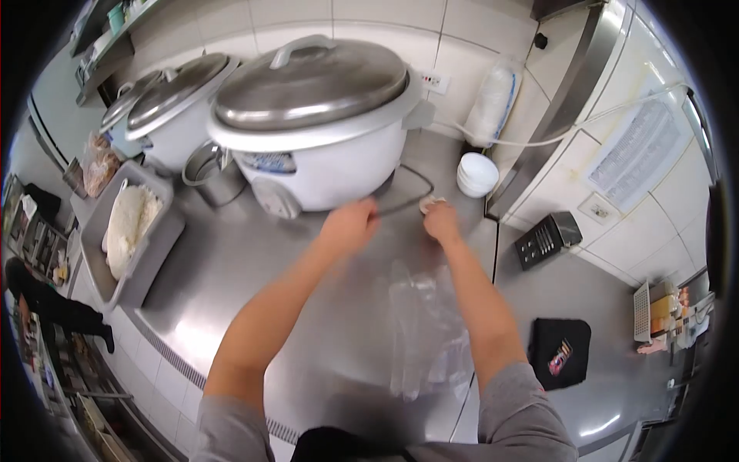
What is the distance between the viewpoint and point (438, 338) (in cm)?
41.9

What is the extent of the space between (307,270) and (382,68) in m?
0.367

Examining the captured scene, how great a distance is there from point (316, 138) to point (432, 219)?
0.281 m

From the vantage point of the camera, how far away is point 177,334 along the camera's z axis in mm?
398

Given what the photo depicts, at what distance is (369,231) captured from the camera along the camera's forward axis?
1.221 feet

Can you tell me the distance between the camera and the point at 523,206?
1.604 feet

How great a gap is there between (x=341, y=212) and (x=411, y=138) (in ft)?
1.738

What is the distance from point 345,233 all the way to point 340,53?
354 millimetres

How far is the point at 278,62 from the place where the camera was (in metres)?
0.316

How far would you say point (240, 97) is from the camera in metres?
0.326

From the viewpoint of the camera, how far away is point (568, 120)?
0.838 feet

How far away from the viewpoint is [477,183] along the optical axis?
1.763 feet

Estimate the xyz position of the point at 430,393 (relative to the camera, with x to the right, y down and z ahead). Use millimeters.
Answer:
(125, 296, 368)

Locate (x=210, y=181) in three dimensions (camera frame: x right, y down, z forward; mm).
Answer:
(-391, -143, 497)

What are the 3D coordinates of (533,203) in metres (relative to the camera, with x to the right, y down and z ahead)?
(0.410, -0.082, 0.466)

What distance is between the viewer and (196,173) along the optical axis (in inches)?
21.28
